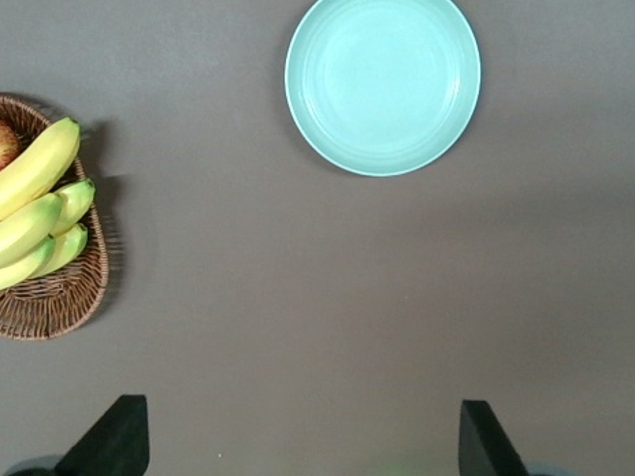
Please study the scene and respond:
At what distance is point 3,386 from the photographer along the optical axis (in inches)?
26.71

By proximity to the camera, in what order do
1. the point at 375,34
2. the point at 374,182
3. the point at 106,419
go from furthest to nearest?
the point at 374,182, the point at 375,34, the point at 106,419

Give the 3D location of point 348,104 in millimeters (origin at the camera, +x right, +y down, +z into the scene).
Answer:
(33, -142, 562)

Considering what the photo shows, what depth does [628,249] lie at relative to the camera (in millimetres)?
602

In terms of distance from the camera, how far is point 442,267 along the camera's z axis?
2.018 feet

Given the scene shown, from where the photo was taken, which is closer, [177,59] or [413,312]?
[177,59]

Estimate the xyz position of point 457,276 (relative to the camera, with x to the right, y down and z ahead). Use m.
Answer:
(0.165, 0.046, 0.618)

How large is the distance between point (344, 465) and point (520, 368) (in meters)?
0.261

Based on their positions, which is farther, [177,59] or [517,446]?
[517,446]

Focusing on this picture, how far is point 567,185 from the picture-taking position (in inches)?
22.93

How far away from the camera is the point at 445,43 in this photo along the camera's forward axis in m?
0.536

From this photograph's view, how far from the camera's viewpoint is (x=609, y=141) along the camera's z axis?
56.7 centimetres

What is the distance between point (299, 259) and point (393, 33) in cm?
26.7

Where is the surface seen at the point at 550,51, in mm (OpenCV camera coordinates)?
(245, -196, 543)

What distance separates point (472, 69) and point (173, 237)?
37.5cm

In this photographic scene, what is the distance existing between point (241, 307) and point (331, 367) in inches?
5.29

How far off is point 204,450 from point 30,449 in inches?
8.94

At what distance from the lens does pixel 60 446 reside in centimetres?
70.3

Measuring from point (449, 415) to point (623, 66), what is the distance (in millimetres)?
456

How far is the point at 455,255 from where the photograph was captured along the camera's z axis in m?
0.610

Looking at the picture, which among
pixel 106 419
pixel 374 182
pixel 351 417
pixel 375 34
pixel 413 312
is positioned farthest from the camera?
pixel 351 417

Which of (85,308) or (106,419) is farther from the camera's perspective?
(85,308)

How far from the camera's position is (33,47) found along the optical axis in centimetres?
55.8
